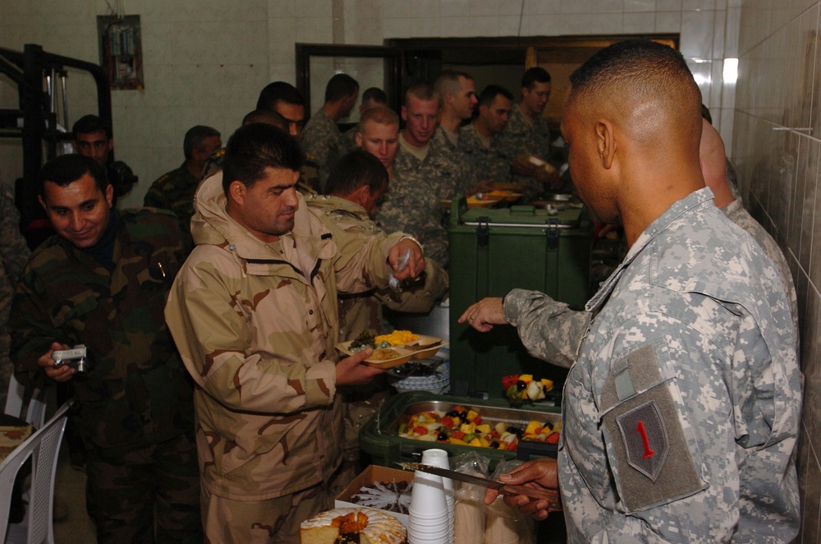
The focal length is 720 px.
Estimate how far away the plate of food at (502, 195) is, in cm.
441.4
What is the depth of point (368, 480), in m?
2.12
